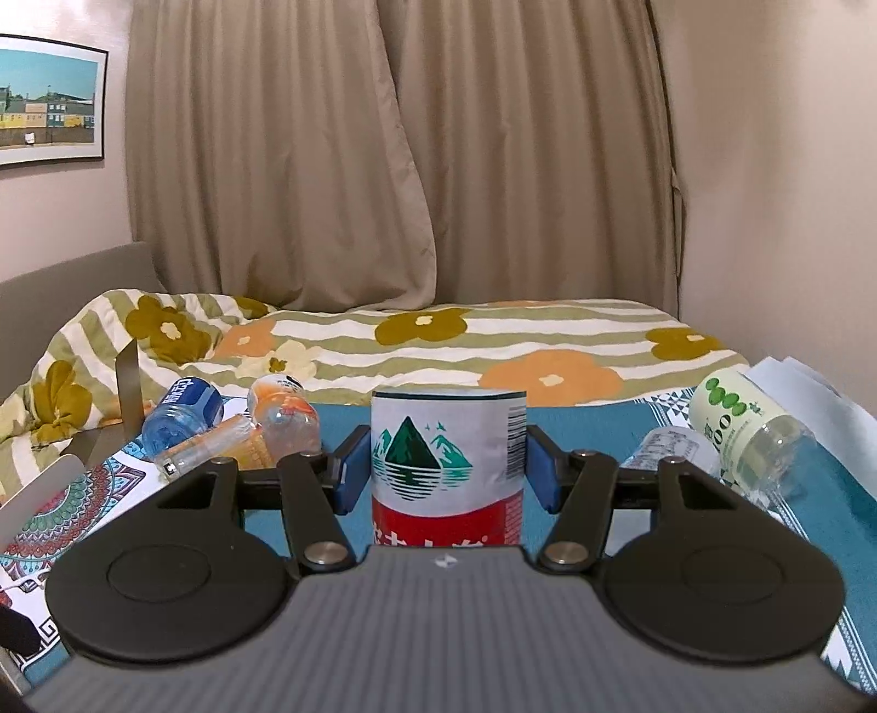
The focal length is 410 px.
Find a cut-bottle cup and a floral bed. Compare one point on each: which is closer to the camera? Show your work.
Cut-bottle cup: pixel (447, 467), depth: about 11.2 cm
Floral bed: pixel (494, 340), depth: about 102.1 cm
Comparison: 11.2 < 102.1
Closer: cut-bottle cup
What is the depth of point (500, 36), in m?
1.16
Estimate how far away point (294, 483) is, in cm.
8.1
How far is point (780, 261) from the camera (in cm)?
74.4
